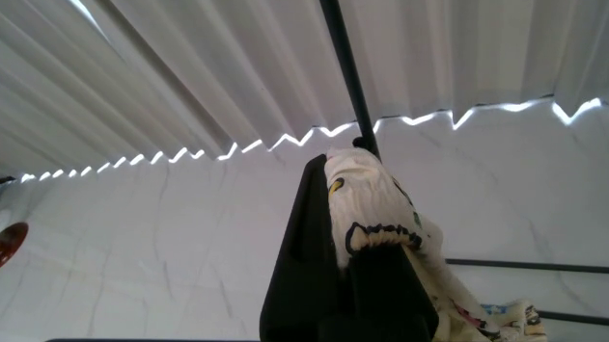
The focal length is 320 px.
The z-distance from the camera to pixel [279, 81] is 1.34 meters.
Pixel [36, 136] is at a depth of 1.91 meters.
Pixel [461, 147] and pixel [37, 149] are 2.57 meters apart.
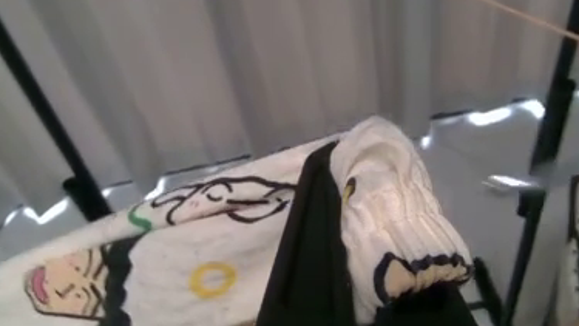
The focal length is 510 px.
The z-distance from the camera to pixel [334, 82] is 1.48 meters.
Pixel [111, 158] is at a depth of 1.57 meters.
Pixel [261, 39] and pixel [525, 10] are 0.73 meters apart.
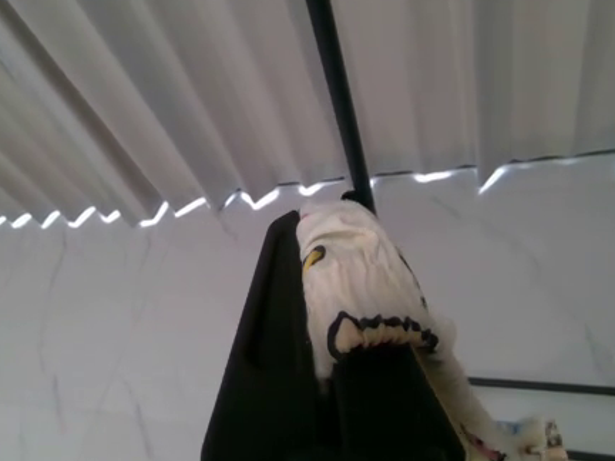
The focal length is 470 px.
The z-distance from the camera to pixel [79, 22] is 1.16 meters.
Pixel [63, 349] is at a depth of 1.48 meters.
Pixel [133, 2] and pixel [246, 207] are 0.75 meters apart.
